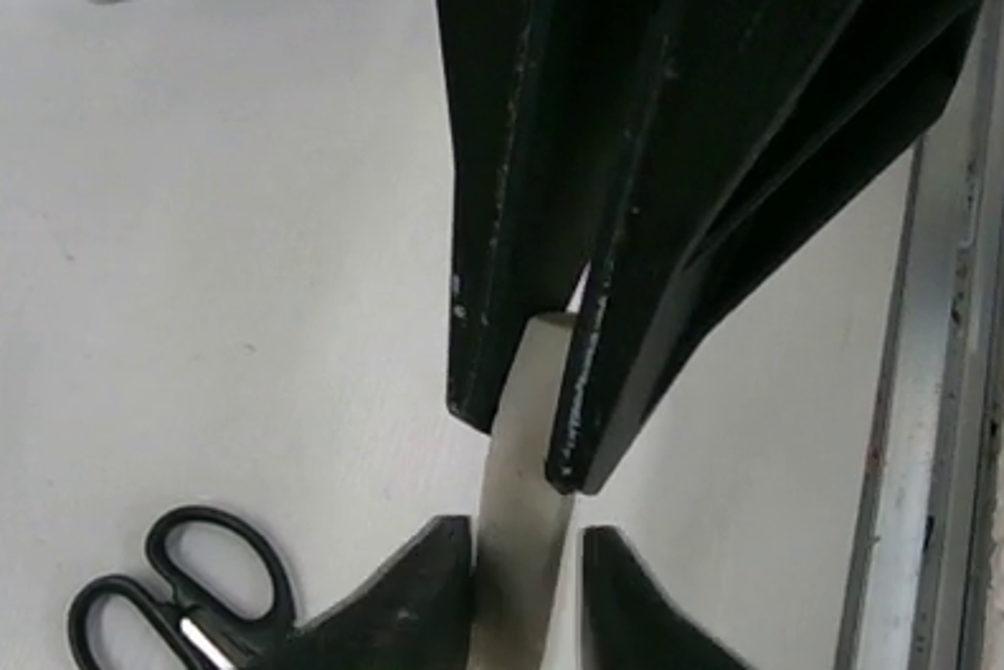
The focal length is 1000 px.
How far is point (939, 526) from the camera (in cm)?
36.3
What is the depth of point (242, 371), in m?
0.331
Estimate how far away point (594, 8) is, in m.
0.109
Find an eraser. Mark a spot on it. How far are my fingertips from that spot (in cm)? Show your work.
Where the fingertips would meet: pixel (524, 542), depth ≈ 14.9 cm
Eraser: pixel (515, 579), depth ≈ 14.1 cm
Ahead = object depth − fingertip depth = 14.1 − 14.9 = -0.8 cm
Right of the fingertips ≈ -0.1 cm
Down from the fingertips ≈ 0.4 cm
Straight-line distance = √(ahead² + right² + down²) = √((-0.8)² + (-0.1)² + 0.4²) = 0.9 cm
